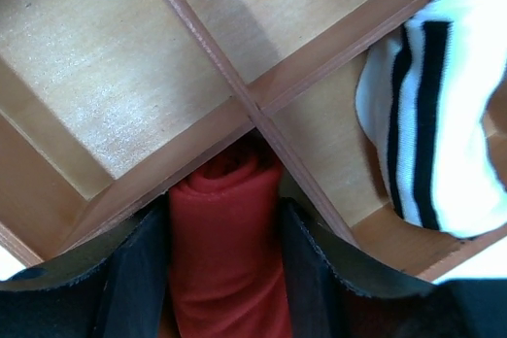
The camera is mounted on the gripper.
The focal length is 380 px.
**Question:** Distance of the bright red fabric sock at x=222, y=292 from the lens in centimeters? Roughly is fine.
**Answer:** 13cm

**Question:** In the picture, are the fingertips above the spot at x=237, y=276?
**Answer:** yes

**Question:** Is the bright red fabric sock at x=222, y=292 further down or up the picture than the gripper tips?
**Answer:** down

